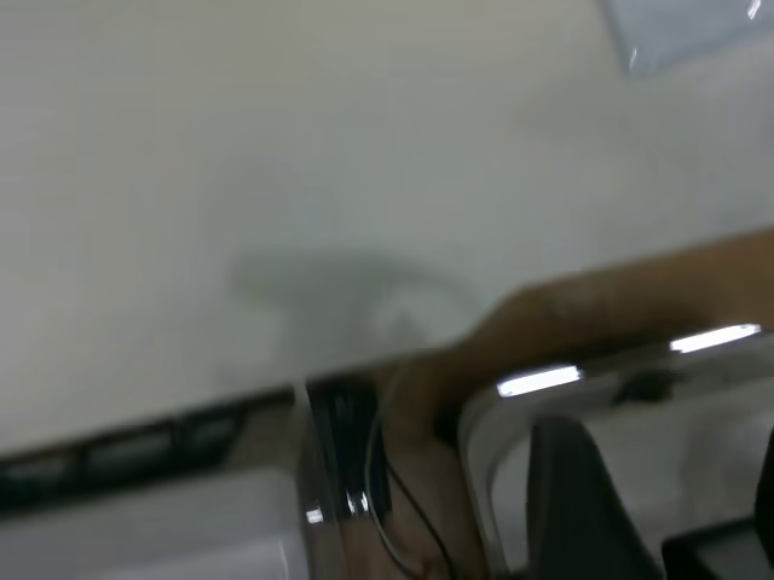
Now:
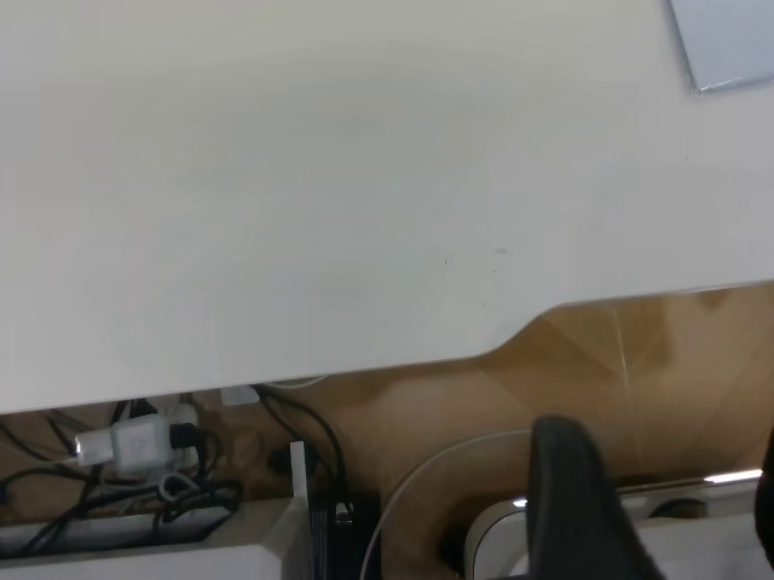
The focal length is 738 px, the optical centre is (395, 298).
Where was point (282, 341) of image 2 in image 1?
[271, 356]
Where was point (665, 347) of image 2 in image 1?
hidden
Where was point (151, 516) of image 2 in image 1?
[168, 436]
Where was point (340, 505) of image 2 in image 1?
[338, 397]
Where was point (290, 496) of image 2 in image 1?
[293, 398]
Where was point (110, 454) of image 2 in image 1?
hidden
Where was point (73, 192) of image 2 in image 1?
[52, 244]
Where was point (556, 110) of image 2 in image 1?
[500, 104]
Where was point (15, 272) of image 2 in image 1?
[15, 326]
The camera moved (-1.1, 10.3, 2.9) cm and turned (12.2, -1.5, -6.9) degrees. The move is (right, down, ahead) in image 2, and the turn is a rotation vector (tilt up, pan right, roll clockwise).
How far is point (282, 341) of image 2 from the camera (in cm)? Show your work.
Match in image 1: (271, 356)
Lens distortion: small
Corrected for the turn = (271, 356) rotated by (-12.2, 1.5, 6.9) degrees = (270, 503)
Parallax in y = 503 - 341 = 162 px
Pixels from centre = 503 - 298 = 205 px
Depth = (focal length · move down - pixels from centre · move ahead) / parallax = (738 · 10.3 - 205 · 2.9) / 162 = (7601.4 - 594.5) / 162 = 7006.9 / 162 = 43.3 cm
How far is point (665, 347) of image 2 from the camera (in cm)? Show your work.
Match in image 1: hidden, so can't triangulate
Depth by eye ≈ 130.2 cm
